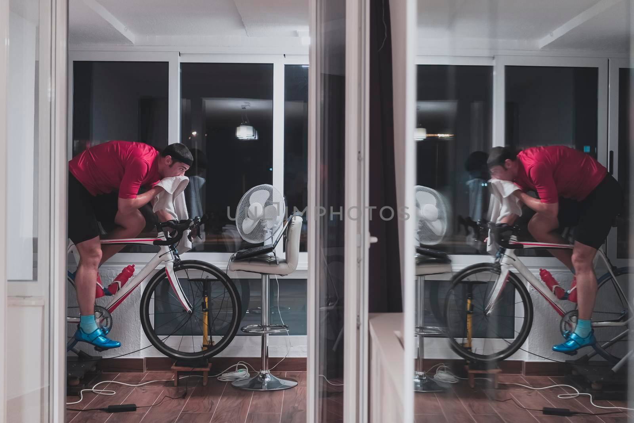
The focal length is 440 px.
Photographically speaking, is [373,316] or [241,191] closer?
[373,316]

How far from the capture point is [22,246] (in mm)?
1794

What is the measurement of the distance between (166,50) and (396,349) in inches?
120

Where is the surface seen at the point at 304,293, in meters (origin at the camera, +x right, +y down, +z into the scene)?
(-0.10, 0.67, 3.57)

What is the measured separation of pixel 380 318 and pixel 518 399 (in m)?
1.36

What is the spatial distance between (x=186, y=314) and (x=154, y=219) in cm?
81

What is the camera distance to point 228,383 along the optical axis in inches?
127

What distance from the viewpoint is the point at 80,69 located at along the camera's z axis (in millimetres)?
3490

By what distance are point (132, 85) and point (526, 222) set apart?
364 centimetres

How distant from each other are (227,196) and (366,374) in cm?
221

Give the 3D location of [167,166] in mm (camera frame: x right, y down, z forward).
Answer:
(-1143, -344, 3336)

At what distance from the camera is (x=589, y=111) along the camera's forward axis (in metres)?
0.36

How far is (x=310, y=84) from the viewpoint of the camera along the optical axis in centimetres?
190

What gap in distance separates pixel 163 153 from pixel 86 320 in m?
1.33

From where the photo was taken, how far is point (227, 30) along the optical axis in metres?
3.39

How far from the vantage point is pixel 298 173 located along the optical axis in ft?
11.6

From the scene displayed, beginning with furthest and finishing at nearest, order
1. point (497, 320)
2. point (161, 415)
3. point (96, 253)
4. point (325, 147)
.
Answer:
point (96, 253)
point (161, 415)
point (325, 147)
point (497, 320)

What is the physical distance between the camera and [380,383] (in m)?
1.55

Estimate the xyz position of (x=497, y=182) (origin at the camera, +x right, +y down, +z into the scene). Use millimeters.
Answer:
(220, -35, 532)

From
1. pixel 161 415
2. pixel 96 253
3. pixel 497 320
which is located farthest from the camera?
pixel 96 253

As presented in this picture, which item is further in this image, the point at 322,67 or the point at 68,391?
the point at 68,391

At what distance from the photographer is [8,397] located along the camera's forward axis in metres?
1.71

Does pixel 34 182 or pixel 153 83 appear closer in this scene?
pixel 34 182
